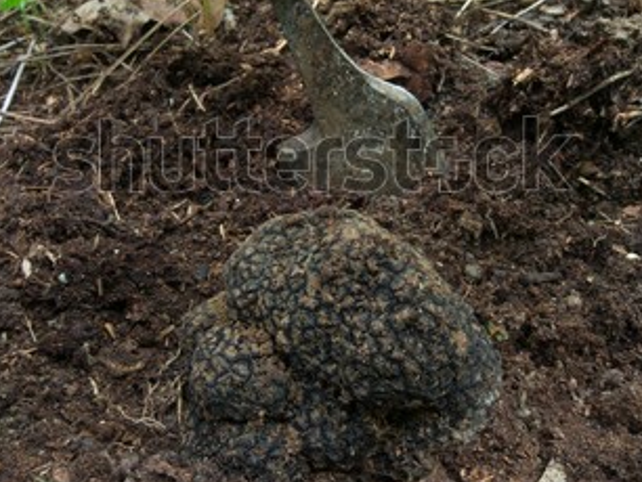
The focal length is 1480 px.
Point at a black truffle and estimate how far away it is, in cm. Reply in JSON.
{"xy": [334, 357], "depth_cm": 35.8}
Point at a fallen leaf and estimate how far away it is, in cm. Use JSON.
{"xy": [122, 15], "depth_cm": 49.5}
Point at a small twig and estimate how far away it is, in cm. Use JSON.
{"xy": [9, 95], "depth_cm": 48.7}
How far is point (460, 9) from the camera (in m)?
0.48
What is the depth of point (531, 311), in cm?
38.6
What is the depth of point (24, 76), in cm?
49.9
